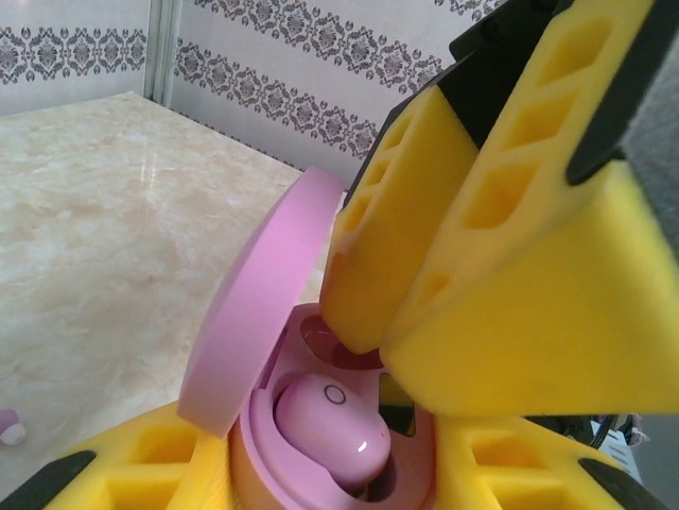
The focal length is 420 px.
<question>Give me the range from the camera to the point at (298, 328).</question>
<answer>9.4 cm</answer>
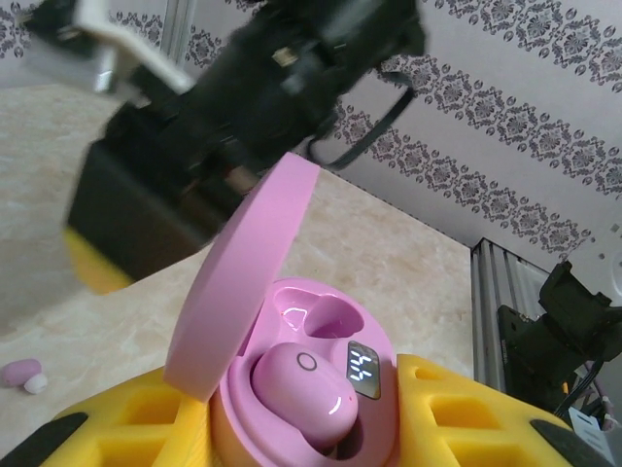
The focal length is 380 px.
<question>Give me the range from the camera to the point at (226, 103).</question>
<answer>16.0 cm</answer>
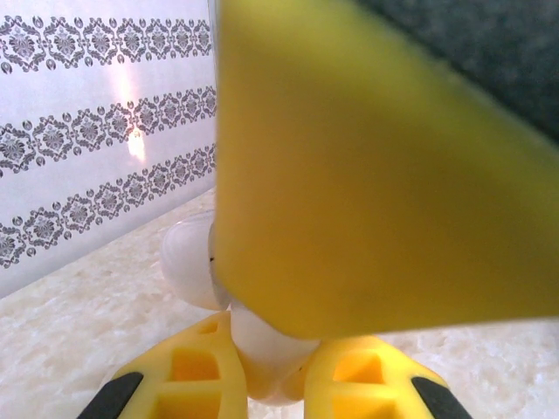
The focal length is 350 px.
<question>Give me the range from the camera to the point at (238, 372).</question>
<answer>6.3 cm</answer>
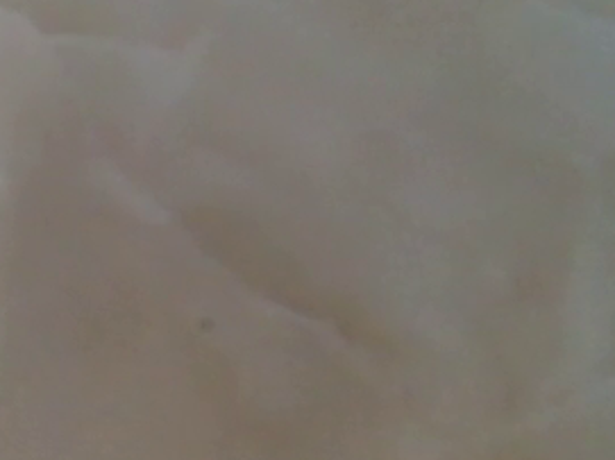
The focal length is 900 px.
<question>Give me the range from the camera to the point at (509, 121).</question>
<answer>8.1 cm</answer>
